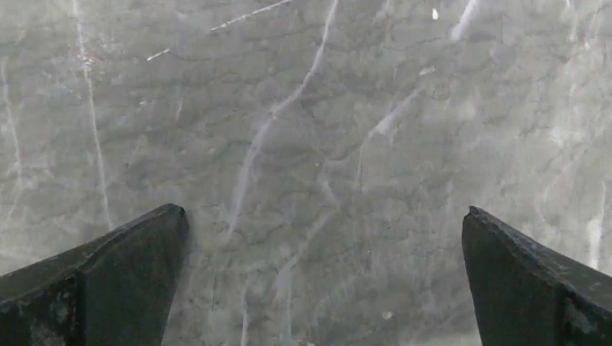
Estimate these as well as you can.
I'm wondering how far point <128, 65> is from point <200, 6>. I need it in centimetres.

approx. 3.0 cm

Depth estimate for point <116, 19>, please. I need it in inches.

approx. 6.3 in

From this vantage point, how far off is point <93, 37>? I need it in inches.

approx. 6.2 in

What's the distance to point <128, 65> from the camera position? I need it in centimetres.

approx. 15.9 cm

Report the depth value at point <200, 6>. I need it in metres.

approx. 0.162 m

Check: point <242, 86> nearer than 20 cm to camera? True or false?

true

